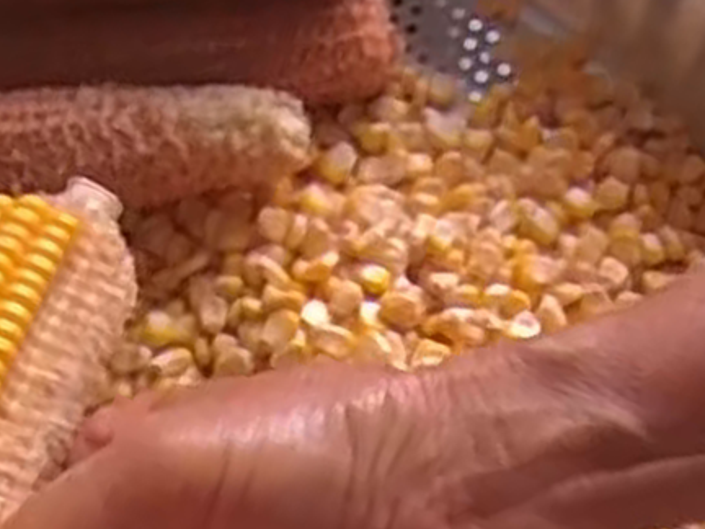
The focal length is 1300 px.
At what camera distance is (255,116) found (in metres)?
0.375

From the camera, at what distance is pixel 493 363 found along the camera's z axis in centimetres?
26.6

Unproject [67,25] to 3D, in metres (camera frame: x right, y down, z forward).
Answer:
(-0.088, -0.075, 0.404)

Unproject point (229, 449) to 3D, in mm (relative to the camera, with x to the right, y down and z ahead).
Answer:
(-23, 34, 244)

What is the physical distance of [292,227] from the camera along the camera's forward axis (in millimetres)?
387

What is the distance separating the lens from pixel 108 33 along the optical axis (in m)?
0.401

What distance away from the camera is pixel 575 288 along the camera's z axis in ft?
1.249

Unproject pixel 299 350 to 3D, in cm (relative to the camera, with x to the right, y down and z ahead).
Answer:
(-1.5, 2.4, 36.7)

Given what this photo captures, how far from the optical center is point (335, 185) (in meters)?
0.406

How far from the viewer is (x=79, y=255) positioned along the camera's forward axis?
298mm

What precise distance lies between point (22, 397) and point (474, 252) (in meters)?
0.155

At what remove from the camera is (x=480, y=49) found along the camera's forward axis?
17.13 inches

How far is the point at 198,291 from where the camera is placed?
38.7cm
